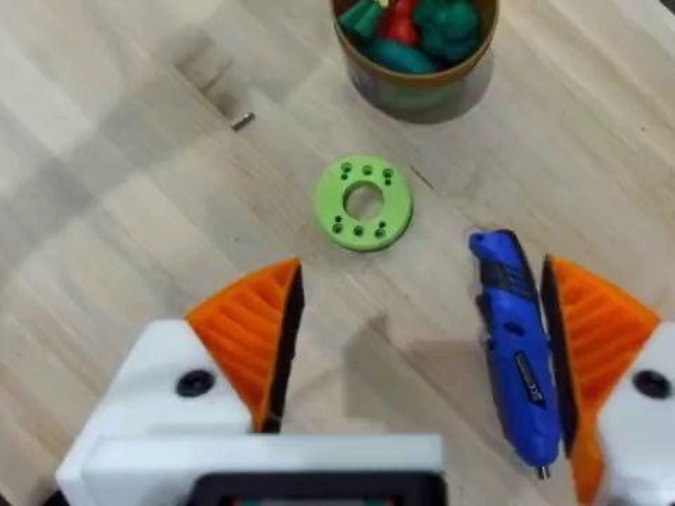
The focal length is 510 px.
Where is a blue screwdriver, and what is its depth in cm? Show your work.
Location: (519, 345)
Endpoints: (499, 230), (541, 477)
Size in the image = sqrt((541 - 499)^2 + (477 - 230)^2) = 251 px
Real size: about 21.7 cm
Depth = focal length * real size / size in the image = 510 * 21.7 / 251 = 44.1 cm
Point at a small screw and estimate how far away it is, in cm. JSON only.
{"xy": [243, 120], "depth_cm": 49.5}
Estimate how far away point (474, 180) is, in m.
0.498
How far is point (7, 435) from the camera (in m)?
0.443
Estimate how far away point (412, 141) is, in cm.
50.1
